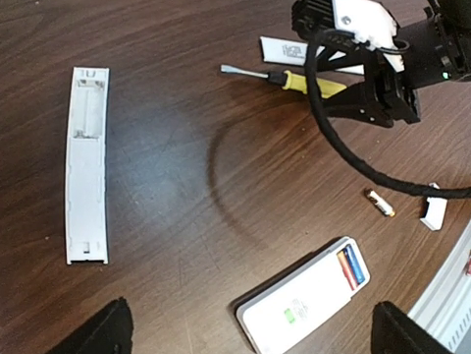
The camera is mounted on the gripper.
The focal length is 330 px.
Q1. What vertical correction in the tool frame aligns the tool tip with the white printed strip at (280, 51)?
A1. up: 4.2 cm

Q2. Based on this wrist cam shot, is the white printed strip at (280, 51) left of where the TCP is now? (Y/N)
A2. N

Q3. Give the straight-line distance between the screwdriver and the tool tip.
A3. roughly 26.3 cm

Q4. How much approach distance remains between the fingertips and the white printed strip at (280, 51)?
A4. roughly 29.2 cm

